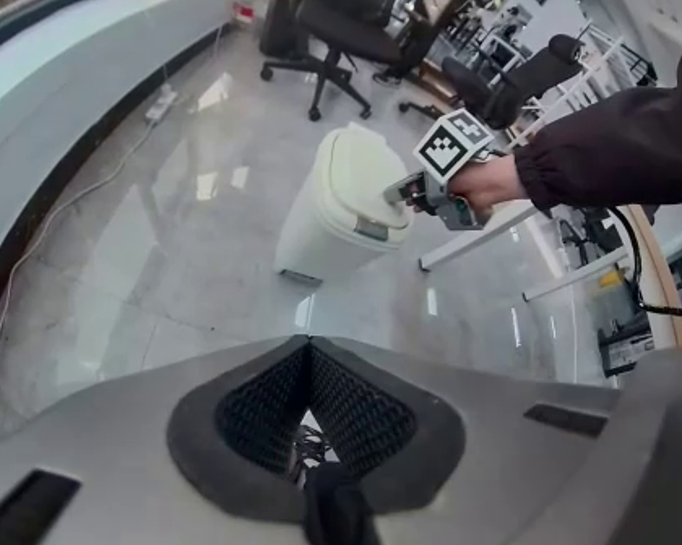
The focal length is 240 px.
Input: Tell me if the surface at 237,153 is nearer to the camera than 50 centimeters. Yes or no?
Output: no
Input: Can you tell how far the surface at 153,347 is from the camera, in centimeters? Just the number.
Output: 51.3
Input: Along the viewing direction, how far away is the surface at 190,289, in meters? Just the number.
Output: 0.596
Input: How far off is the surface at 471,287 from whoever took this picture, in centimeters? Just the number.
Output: 116.8
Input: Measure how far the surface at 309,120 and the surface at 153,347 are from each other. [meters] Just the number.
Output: 1.107
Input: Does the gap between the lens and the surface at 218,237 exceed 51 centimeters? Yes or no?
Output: yes
